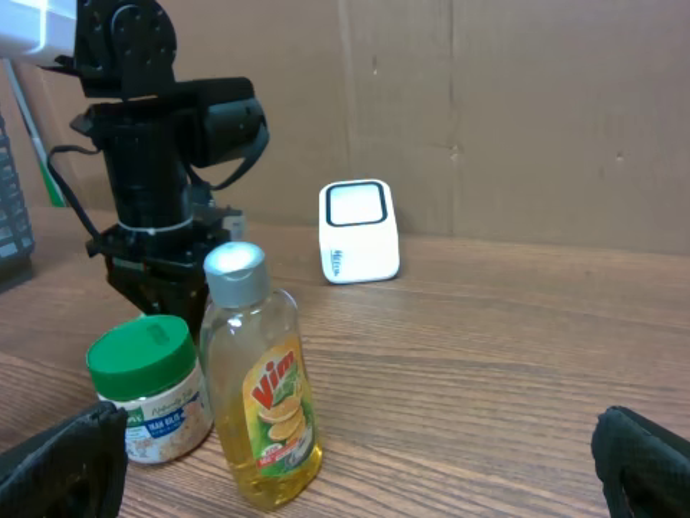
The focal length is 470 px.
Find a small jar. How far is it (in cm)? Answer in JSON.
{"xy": [141, 359], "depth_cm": 29.9}
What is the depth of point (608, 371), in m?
0.375
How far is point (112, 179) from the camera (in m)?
0.341
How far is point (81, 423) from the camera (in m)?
0.081
